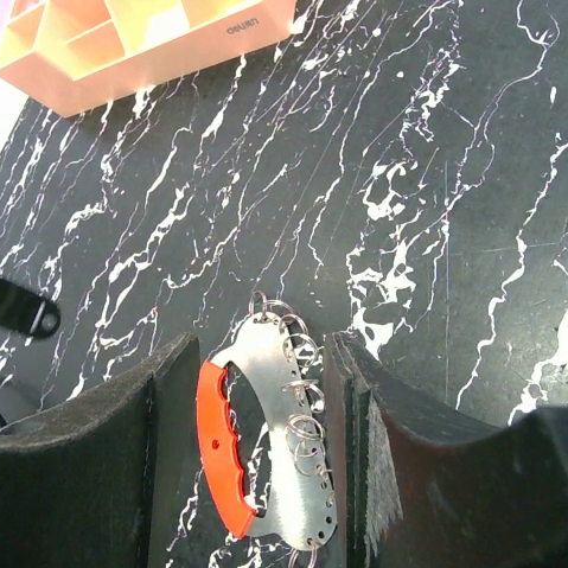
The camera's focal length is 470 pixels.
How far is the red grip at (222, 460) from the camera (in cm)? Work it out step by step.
Actual size ≈ 11.6 cm
Endpoints: (203, 364), (238, 538)
Size in pixels = √((238 − 203)² + (538 − 364)²) = 177 px
Distance = focal length × actual size / size in pixels = 470 × 11.6 / 177 = 30.8 cm
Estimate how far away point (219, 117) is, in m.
0.413
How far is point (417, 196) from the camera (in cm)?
29.4
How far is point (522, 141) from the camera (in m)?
0.269
